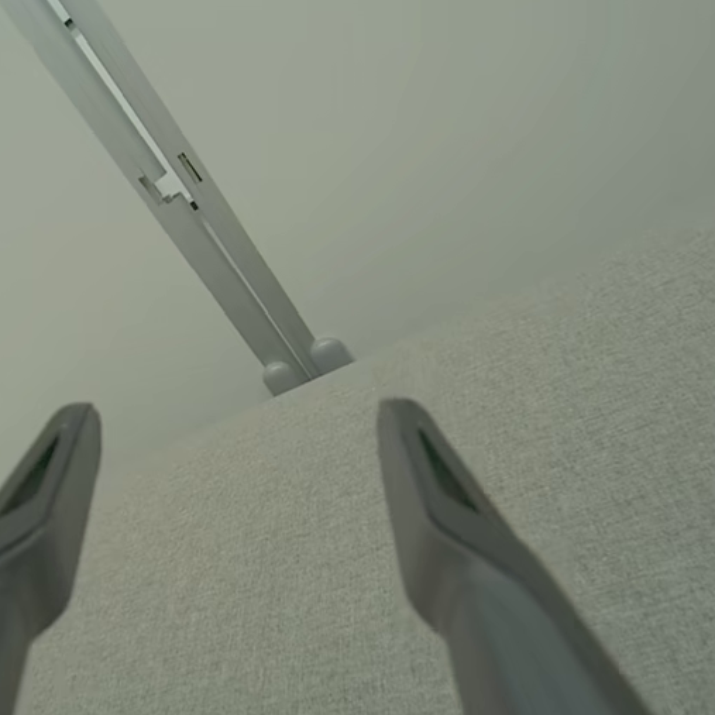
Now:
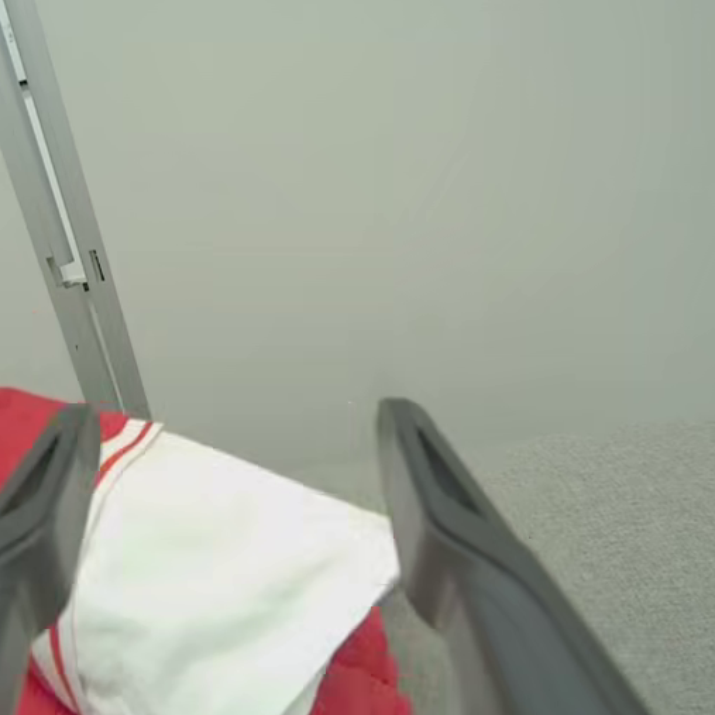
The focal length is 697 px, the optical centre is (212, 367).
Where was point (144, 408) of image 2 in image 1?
[285, 301]
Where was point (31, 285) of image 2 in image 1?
[139, 213]
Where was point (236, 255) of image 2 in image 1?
[332, 107]
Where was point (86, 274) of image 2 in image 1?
[184, 183]
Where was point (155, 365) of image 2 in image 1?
[283, 254]
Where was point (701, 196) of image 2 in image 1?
out of view
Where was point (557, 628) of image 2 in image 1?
on the gripper
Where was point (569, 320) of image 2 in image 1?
out of view
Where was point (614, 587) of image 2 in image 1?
out of view
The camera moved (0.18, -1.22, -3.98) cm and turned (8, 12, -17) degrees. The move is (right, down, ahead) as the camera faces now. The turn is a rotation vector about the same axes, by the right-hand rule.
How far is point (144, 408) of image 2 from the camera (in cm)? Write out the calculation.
In image 1: (285, 301)
Lens distortion: small
Corrected for the turn = (285, 301) rotated by (-8, -12, 17) degrees = (142, 400)
Disparity in y = 400 - 408 = -8 px, too small to triangulate
Depth ≈ 84.4 cm
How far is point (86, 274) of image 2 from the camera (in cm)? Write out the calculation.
In image 1: (184, 183)
Lens distortion: small
Corrected for the turn = (184, 183) rotated by (-8, -12, 17) degrees = (81, 258)
Disparity in y = 258 - 274 = -16 px
Pixels from centre = 258 - 367 = -109 px
Depth = (focal length · move down - pixels from centre · move ahead) / disparity = (697 · (-1.22) - (-109) · (-3.98)) / (-16) = (-850.34 - 433.82) / (-16) = -1284.16 / (-16) = 80.3 cm
